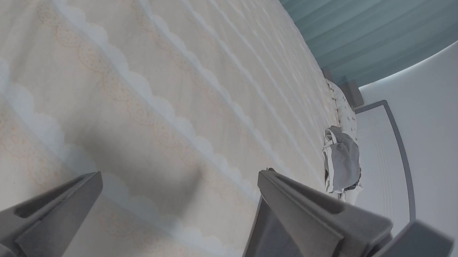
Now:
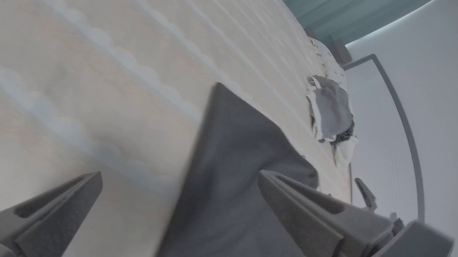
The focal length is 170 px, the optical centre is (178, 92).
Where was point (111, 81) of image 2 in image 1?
[215, 188]
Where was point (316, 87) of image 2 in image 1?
[332, 142]
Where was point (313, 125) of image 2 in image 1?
[326, 179]
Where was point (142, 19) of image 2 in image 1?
[229, 117]
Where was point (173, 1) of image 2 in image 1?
[245, 87]
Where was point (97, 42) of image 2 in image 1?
[203, 153]
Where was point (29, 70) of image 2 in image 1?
[158, 194]
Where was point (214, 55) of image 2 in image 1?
[271, 139]
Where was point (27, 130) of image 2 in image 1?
[163, 245]
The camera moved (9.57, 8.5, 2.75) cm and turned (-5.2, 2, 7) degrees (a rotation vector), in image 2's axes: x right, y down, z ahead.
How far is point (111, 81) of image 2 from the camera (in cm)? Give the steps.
In image 1: (215, 188)
Lens distortion: too large to triangulate
Depth ≈ 13.4 cm
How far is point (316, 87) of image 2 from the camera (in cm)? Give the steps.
In image 1: (332, 142)
Lens distortion: too large to triangulate
Depth ≈ 48.6 cm
